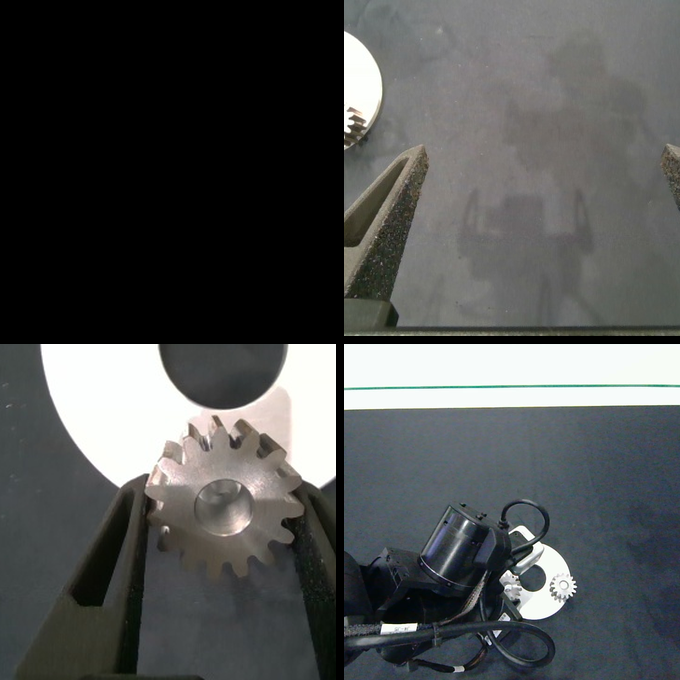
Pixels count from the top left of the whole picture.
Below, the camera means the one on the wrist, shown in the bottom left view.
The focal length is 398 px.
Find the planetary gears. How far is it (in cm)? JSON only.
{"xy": [224, 512], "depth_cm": 11.1}
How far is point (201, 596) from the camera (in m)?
0.178
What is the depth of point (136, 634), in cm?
8.5
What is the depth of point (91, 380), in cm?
15.4
